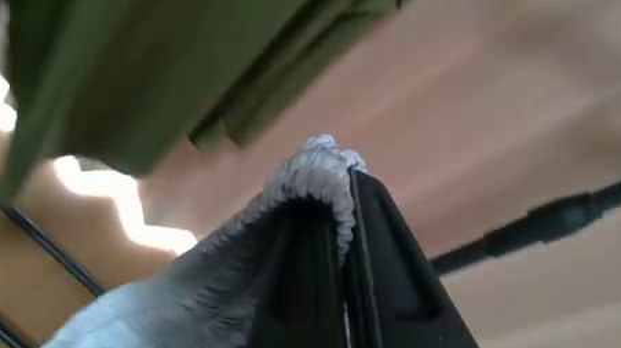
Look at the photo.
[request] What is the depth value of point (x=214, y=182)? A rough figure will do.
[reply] 0.89 m.
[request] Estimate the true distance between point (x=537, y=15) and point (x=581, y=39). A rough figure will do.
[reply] 0.06 m.
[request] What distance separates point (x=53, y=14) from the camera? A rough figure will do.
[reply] 0.36 m.
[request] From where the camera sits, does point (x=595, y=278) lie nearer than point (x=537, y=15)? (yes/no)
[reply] No.
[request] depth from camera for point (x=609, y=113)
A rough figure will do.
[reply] 0.57 m.
